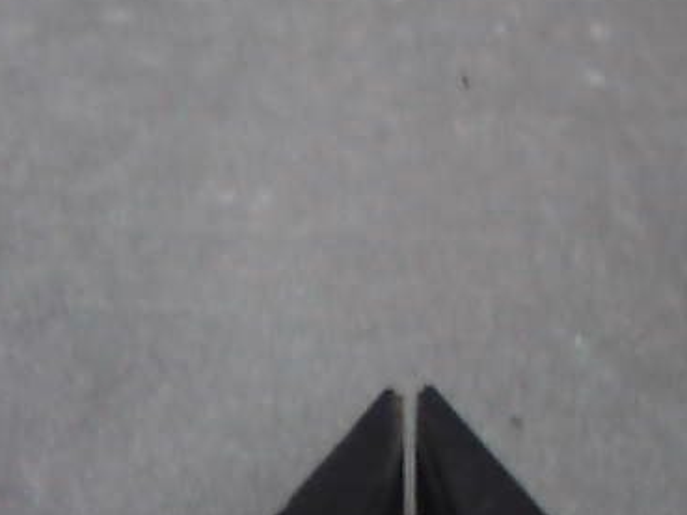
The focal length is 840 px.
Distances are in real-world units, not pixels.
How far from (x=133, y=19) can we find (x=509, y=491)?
1.602 feet

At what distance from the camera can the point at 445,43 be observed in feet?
1.674

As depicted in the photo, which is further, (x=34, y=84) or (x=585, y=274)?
(x=34, y=84)

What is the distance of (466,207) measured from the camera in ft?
1.211

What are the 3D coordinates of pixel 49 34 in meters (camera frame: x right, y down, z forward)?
(-0.171, -0.131, 0.504)

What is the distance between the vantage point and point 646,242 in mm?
351

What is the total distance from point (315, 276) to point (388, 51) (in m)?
0.217

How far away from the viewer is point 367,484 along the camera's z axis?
95mm

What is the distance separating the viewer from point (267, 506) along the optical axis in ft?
0.814

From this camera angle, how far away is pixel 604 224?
0.362 metres

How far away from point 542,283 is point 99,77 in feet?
0.883

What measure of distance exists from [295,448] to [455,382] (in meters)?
0.059

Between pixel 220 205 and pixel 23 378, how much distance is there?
0.370 ft

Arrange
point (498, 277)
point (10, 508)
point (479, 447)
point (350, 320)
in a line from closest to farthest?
point (479, 447) < point (10, 508) < point (350, 320) < point (498, 277)

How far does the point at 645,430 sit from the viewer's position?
0.269 metres

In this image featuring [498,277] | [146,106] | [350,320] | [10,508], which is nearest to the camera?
[10,508]

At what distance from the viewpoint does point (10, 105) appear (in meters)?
0.434

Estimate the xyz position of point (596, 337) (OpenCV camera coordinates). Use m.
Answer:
(0.092, 0.029, 0.304)

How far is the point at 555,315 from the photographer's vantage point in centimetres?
31.3

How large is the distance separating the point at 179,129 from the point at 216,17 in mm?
142

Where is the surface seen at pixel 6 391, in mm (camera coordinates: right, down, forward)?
(-107, 42, 283)

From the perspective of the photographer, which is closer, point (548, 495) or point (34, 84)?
point (548, 495)

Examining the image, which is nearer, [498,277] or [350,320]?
[350,320]
